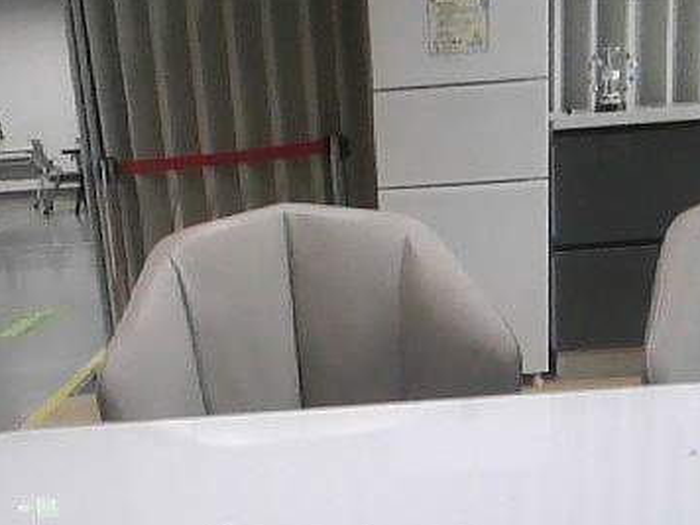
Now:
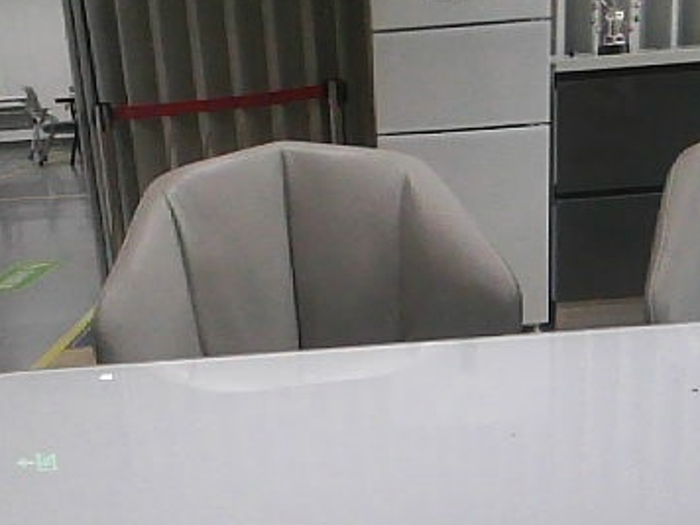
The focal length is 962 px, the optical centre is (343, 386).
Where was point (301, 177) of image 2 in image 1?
[304, 239]
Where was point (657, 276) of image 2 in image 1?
[655, 337]
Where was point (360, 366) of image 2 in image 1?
[363, 425]
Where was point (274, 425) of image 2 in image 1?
[277, 485]
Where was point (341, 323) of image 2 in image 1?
[343, 379]
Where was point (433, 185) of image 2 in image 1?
[434, 245]
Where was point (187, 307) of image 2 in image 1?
[192, 364]
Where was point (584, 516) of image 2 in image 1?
out of view
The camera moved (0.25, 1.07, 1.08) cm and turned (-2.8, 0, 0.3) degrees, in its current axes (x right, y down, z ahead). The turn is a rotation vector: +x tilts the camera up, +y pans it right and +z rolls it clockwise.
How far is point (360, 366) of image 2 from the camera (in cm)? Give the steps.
Same point in image 1: (363, 425)
Lens distortion: small
Corrected for the turn = (363, 425) rotated by (2.8, 0, -0.3) degrees = (363, 378)
Disparity in y = 378 - 366 = 12 px
Pixels from centre = 378 - 386 = -8 px
Depth = (focal length · move down - pixels from centre · move ahead) / disparity = (962 · 1.07 - (-8) · 1.08) / 12 = (1029.34 - (-8.64)) / 12 = 1037.98 / 12 = 86.5 cm
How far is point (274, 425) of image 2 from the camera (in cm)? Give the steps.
Same point in image 1: (277, 485)
Lens distortion: small
Corrected for the turn = (277, 485) rotated by (2.8, 0, -0.3) degrees = (278, 438)
Disparity in y = 438 - 425 = 13 px
Pixels from centre = 438 - 386 = 52 px
Depth = (focal length · move down - pixels from centre · move ahead) / disparity = (962 · 1.07 - 52 · 1.08) / 13 = (1029.34 - 56.16) / 13 = 973.18 / 13 = 74.9 cm
